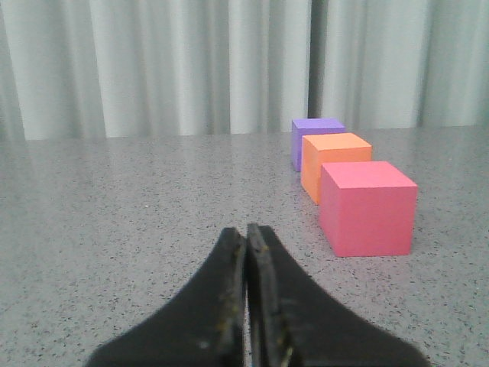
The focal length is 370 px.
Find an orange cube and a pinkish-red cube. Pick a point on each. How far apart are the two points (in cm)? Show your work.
Orange cube: pixel (345, 147), depth ~ 38.7 cm
Pinkish-red cube: pixel (367, 208), depth ~ 29.0 cm
Difference across the image ~ 5.3 cm
Depth difference = 38.7 - 29.0 = 9.7 cm
Straight-line distance = sqrt(difference across the image**2 + depth difference**2) = sqrt(5.3**2 + 9.7**2) = 11.1 cm
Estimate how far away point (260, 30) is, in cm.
67.7
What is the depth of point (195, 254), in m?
0.311
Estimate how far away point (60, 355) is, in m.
0.215
